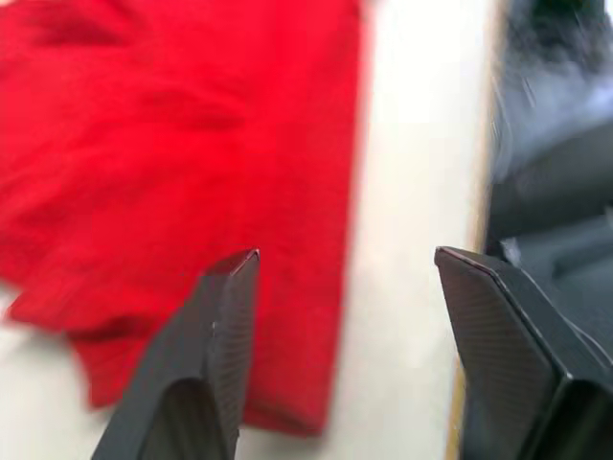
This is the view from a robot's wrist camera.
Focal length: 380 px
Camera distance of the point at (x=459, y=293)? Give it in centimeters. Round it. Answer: Roughly 8 cm from the viewpoint.
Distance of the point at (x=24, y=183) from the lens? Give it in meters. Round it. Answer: Its depth is about 0.14 m.
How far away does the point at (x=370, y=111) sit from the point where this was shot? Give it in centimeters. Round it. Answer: Roughly 19 cm.
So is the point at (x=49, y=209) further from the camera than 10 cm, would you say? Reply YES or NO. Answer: YES
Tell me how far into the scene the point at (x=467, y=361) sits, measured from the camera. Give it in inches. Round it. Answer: I'd say 3 in.
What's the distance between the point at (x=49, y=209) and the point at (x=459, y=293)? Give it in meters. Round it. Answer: Estimated: 0.14 m.
